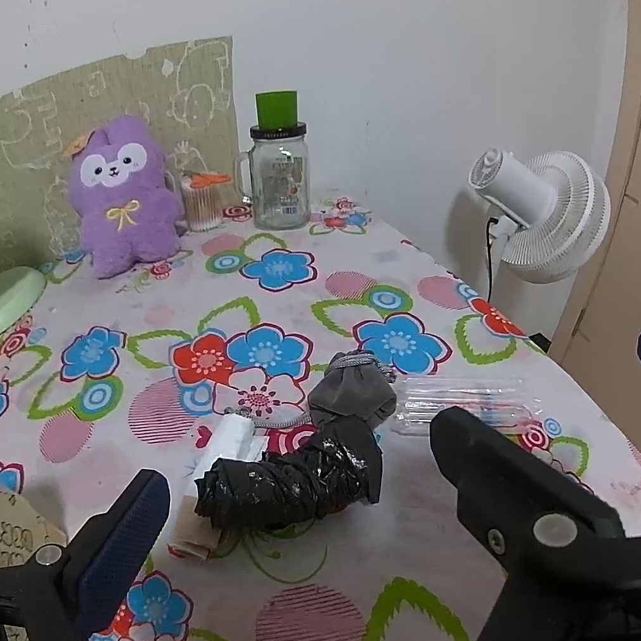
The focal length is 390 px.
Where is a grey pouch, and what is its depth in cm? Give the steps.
Location: (356, 385)
Opposite edges: (314, 388), (393, 390)
Apparent size = √((393 − 314)² + (390 − 388)²) = 79 px
Physical size ≈ 5.2 cm
Depth = focal length × physical size ÷ apparent size = 390 × 5.2 ÷ 79 = 25.7 cm
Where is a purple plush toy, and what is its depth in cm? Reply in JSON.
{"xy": [121, 197], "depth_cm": 40.0}
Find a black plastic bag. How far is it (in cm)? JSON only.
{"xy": [335, 471], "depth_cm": 21.1}
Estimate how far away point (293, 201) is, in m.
0.48
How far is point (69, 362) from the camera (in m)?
0.32
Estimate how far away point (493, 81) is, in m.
0.59
